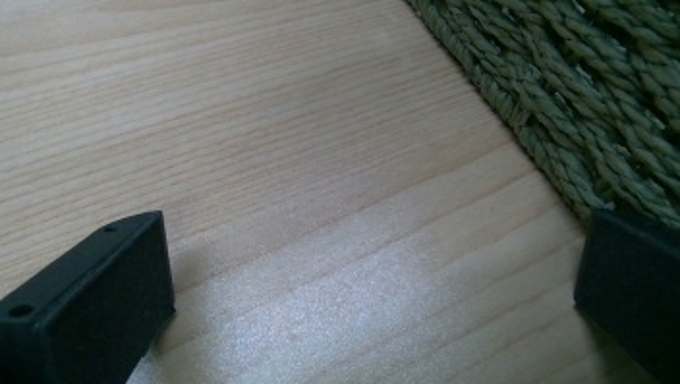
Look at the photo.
Estimate depth: the spot at pixel (x=186, y=267). Give it in m. Roughly is fine. Answer: 0.13
The spot at pixel (x=302, y=319) and the spot at pixel (x=267, y=99): which of them is farther from the lens? Answer: spot at pixel (x=267, y=99)
Tell me the distance from the camera to the spot at pixel (x=480, y=190). Give it in m. Roughly is fine. Answer: 0.15
Kindly provide the distance between the spot at pixel (x=186, y=267) and the spot at pixel (x=480, y=190). Give it in m. Roughly is fine. Answer: 0.11
What depth would a depth sensor at the camera report for the spot at pixel (x=114, y=251)? Give it in m. Roughly is fine. Answer: 0.08
Give me the range from the camera to the spot at pixel (x=526, y=159). Give it in m. Roughly is fine. Answer: 0.16
